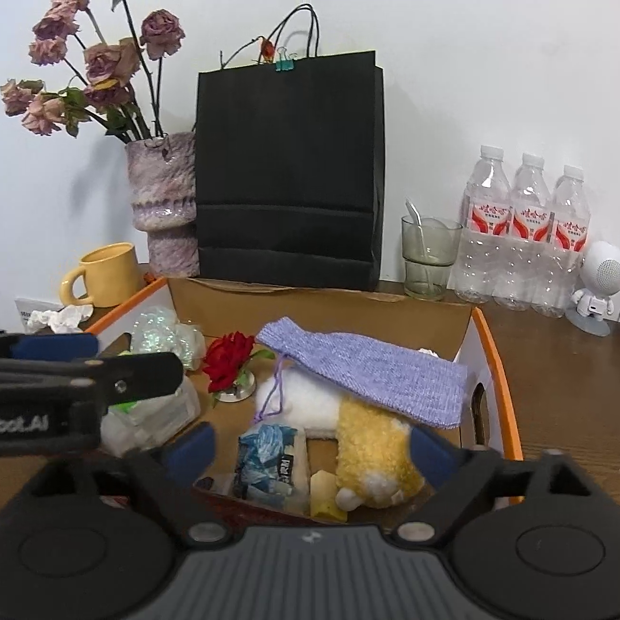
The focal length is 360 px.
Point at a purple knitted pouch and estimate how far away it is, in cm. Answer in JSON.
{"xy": [414, 384], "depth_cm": 21.5}
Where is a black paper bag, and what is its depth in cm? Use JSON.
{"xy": [289, 147], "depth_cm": 38.8}
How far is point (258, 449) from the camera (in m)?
0.214
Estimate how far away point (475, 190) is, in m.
0.404
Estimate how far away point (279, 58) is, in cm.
39.8
